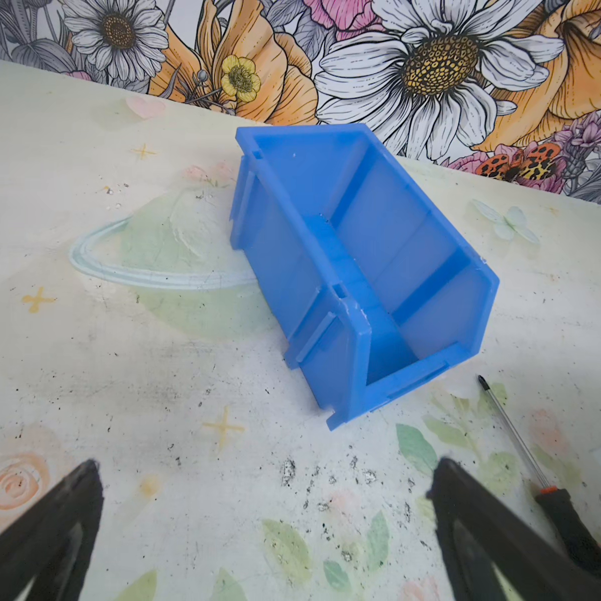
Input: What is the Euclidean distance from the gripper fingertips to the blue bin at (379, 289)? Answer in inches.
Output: 12.6 inches
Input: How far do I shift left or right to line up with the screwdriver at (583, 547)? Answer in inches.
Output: 9.9 inches to the right
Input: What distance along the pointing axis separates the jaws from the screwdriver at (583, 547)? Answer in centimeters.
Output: 9.1 centimeters
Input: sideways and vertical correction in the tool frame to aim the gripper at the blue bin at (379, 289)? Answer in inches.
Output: 5.0 inches to the right, 3.3 inches down
